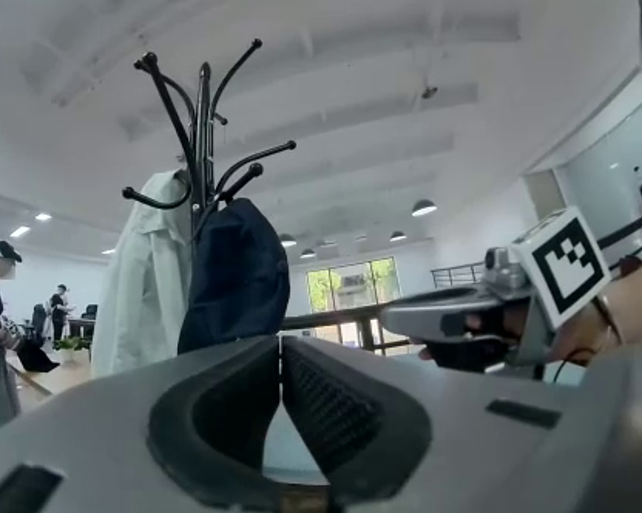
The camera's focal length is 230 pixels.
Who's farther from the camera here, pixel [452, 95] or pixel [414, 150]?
Pixel [414, 150].

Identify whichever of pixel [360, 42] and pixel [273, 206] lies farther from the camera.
Pixel [273, 206].

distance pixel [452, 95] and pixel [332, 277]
15.1 ft.

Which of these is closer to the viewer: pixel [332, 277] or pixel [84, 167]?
Pixel [84, 167].

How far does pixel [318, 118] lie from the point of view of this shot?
10.0 ft.

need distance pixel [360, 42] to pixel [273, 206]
12.0 ft.

